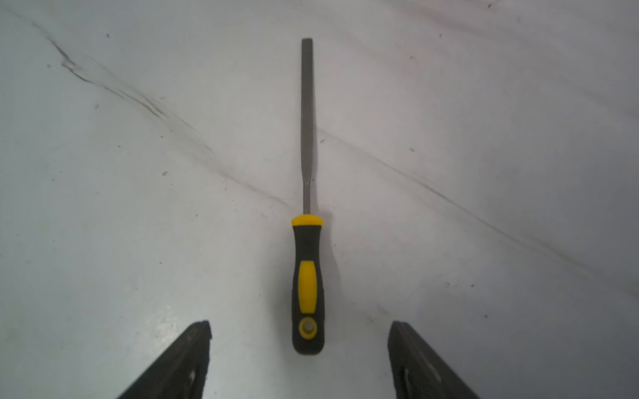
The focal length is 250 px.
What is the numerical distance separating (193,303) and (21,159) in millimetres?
153

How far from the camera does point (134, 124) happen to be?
158mm

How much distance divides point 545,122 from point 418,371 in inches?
6.41

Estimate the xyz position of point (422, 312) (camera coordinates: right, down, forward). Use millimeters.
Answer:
(53, 55, 135)

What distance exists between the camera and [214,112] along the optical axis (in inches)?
6.29

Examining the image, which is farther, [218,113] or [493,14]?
[493,14]

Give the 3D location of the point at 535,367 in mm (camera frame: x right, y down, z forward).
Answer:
(104, 76, 130)

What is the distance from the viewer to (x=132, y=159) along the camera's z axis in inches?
5.98

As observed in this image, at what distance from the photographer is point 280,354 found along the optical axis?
0.129 metres

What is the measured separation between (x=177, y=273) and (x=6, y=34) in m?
0.234

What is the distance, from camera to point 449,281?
138mm

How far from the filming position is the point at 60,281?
0.439 ft

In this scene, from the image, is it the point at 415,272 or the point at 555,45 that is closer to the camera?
the point at 415,272

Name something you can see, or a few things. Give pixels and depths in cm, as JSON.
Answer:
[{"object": "file", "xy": [306, 157], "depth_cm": 15.2}]

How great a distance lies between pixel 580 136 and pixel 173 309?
25.4cm

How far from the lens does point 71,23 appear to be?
0.177 meters

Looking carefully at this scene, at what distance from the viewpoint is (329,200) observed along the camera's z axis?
0.483 ft

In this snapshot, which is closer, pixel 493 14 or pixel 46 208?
pixel 46 208
